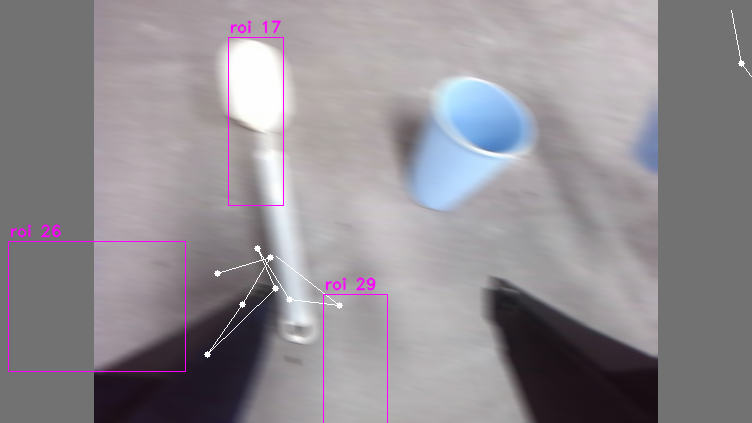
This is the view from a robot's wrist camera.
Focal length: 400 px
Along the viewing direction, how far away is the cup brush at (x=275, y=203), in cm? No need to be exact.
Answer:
33
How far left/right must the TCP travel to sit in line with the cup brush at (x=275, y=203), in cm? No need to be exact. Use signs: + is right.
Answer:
-9
